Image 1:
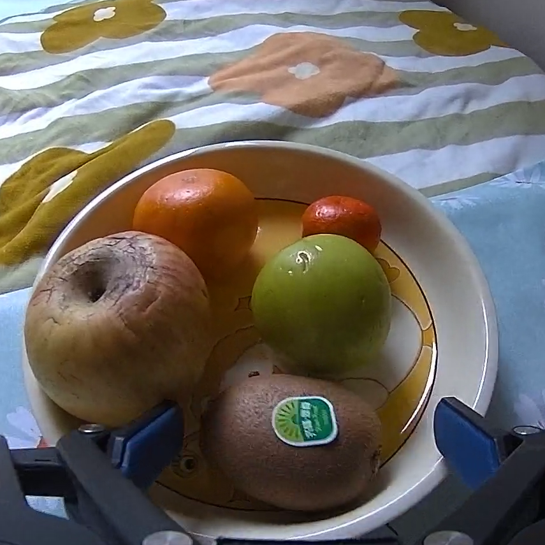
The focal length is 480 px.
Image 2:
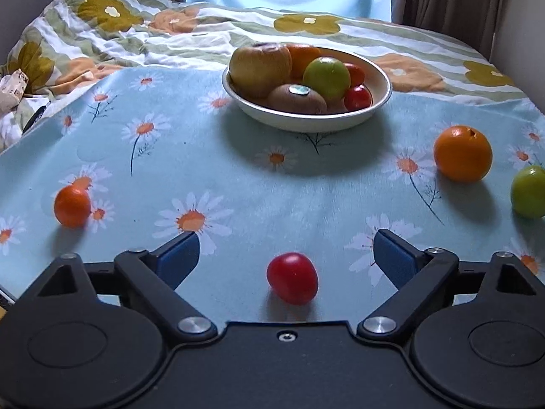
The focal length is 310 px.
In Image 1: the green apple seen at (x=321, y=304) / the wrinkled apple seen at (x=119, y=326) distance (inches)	3
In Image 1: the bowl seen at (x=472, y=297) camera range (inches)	8
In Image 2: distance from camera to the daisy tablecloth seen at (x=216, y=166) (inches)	11
